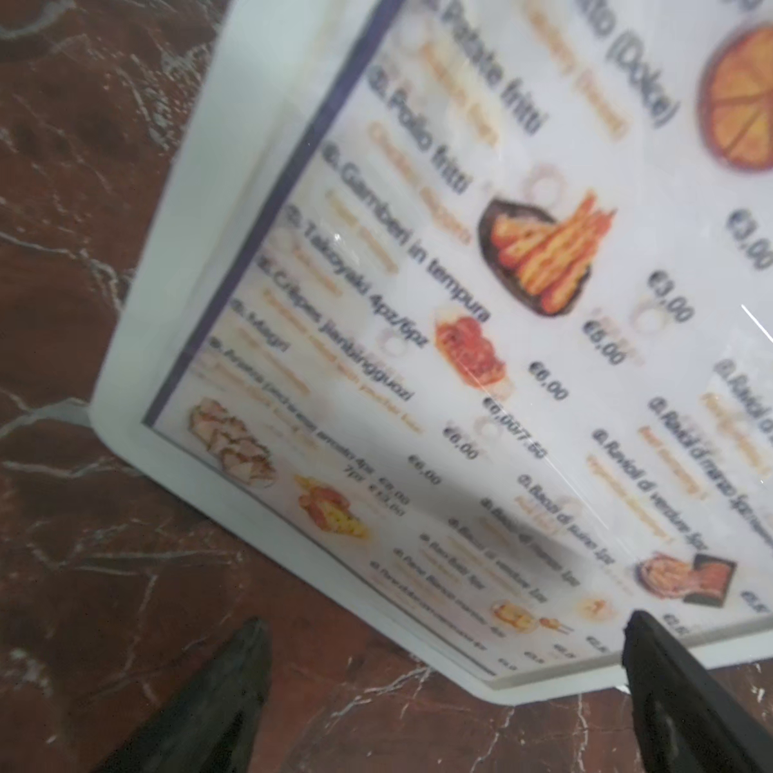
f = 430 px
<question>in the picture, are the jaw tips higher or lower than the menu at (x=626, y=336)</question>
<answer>Lower</answer>
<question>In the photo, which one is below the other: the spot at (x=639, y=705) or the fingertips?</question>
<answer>The spot at (x=639, y=705)</answer>
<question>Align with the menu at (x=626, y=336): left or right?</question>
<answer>Right</answer>
